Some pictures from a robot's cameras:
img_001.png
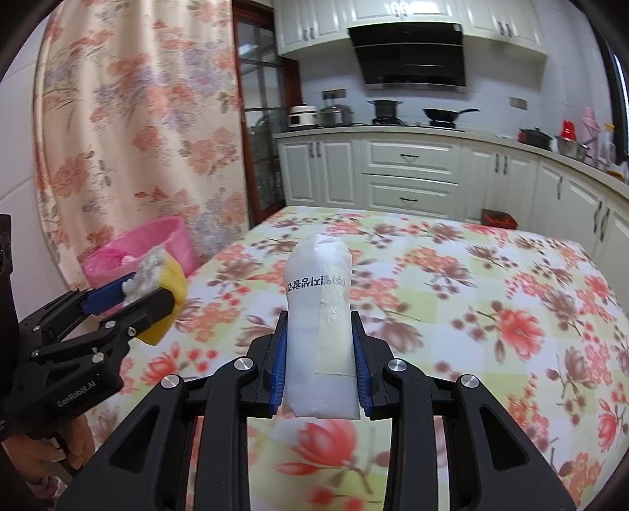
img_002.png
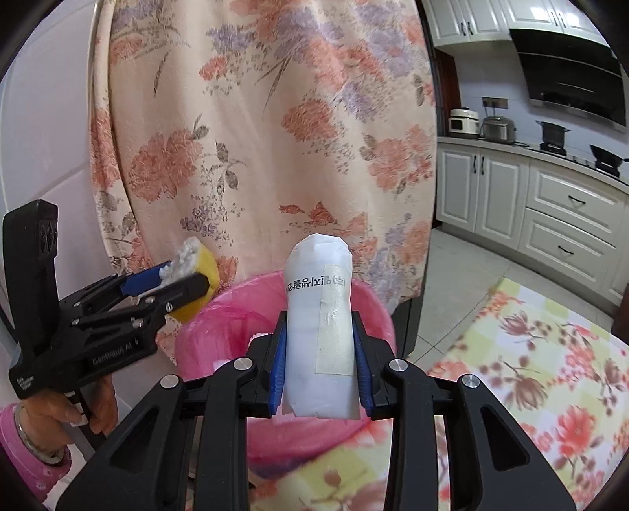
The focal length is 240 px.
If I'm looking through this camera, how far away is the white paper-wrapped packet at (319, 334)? 0.09 m.
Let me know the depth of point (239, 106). 0.29 m.
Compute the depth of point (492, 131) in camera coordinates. 1.21 m.
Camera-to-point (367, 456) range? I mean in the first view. 0.14 m.
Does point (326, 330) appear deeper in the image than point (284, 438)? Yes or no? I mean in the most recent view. No.
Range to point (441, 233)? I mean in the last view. 1.82 m.
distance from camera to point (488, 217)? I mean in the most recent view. 1.37 m.
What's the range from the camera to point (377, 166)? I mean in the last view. 0.43 m.
